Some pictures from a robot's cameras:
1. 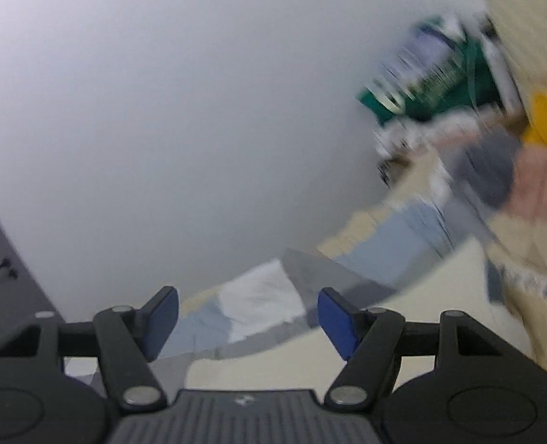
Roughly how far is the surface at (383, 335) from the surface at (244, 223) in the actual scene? ~4.2 feet
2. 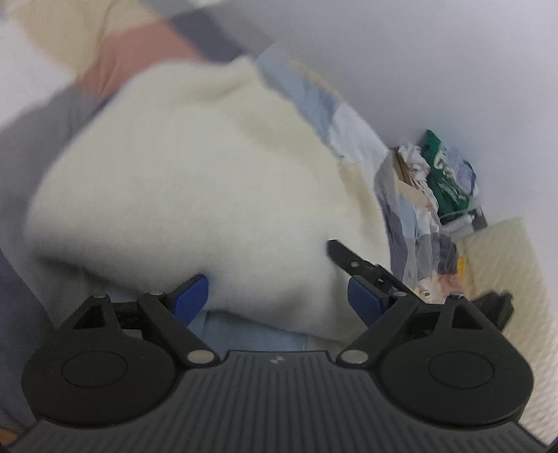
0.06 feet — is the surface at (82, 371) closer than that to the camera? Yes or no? No
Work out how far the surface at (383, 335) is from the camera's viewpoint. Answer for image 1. ~0.3 feet
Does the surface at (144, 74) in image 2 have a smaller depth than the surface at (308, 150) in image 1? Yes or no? Yes
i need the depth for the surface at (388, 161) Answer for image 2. ~2.3 feet
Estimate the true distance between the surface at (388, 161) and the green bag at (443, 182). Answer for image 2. ~2.2 feet
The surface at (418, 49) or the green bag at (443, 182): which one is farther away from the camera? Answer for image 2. The green bag at (443, 182)
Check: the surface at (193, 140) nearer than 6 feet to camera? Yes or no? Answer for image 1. Yes
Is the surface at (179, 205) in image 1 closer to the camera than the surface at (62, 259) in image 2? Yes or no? No
